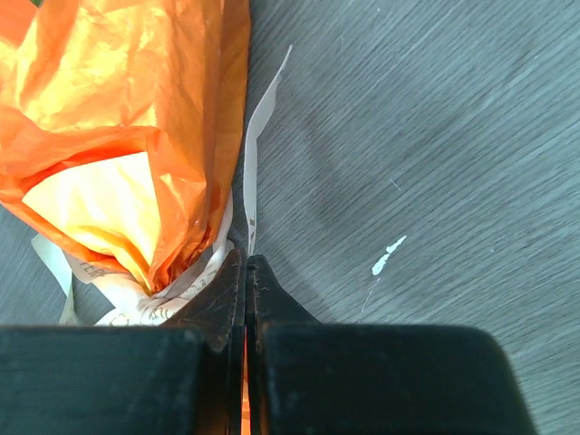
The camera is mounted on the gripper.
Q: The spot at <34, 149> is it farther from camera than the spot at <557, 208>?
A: No.
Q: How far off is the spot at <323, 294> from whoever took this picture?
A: About 22.4 cm.
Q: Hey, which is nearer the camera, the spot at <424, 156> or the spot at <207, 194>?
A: The spot at <207, 194>.
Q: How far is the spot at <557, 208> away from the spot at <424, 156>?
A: About 5.7 cm.
